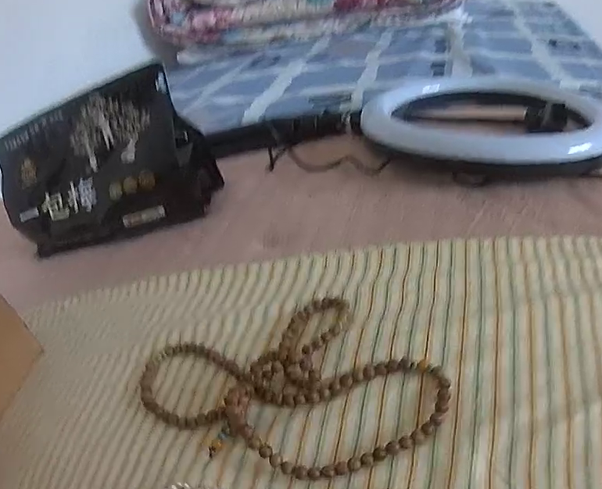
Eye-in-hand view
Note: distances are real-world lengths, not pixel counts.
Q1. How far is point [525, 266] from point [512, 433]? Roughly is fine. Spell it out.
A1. One hundred twenty millimetres

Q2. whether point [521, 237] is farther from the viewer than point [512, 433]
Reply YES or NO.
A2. YES

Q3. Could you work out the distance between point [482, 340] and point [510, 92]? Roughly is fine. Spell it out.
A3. Three hundred eighty-three millimetres

